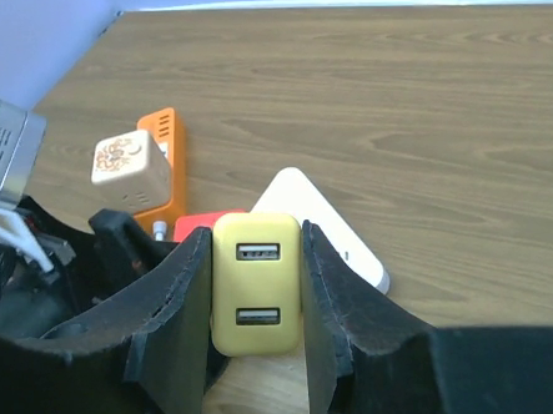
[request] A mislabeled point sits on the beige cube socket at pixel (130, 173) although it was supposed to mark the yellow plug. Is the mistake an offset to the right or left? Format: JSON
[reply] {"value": "left"}
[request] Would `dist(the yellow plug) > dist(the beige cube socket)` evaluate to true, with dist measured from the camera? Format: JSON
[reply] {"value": "no"}
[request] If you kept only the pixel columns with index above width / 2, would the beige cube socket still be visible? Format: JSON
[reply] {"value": "no"}
